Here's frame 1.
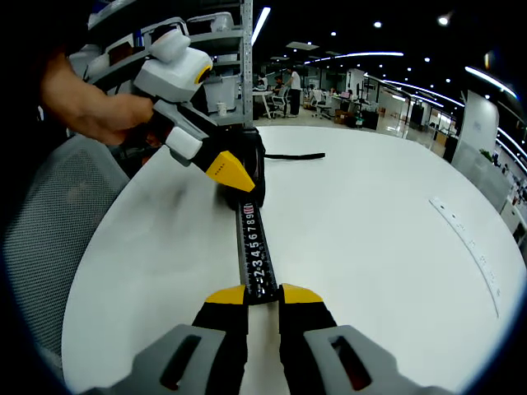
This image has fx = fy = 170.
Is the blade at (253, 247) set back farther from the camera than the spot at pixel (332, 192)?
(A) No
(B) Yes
(A)
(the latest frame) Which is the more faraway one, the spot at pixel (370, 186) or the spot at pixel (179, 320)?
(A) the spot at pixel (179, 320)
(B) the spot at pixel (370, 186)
(B)
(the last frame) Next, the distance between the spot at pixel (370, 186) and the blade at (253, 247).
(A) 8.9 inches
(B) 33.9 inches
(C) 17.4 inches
(A)
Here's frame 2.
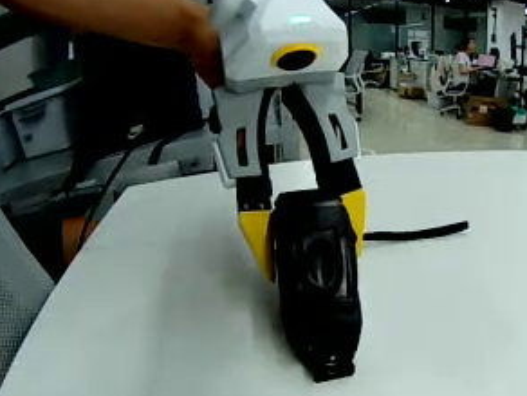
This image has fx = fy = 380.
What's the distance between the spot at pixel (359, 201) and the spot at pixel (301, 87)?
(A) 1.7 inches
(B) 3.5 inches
(B)
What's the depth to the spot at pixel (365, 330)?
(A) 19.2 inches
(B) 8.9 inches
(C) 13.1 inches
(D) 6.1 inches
(B)
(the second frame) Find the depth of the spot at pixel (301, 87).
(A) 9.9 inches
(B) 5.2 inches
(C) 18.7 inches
(A)
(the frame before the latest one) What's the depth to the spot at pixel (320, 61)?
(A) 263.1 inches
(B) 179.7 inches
(B)
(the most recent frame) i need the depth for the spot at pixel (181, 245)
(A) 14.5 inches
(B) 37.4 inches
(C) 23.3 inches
(A)
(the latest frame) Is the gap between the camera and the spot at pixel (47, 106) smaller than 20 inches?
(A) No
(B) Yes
(A)
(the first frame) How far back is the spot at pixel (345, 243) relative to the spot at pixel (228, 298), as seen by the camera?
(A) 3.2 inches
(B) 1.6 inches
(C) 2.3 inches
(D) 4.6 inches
(A)
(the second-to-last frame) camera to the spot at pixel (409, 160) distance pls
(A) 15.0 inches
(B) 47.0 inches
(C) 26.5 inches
(A)
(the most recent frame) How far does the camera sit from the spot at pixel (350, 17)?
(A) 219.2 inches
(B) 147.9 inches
(A)
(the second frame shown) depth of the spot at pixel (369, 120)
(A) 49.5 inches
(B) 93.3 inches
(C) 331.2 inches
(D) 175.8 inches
(D)
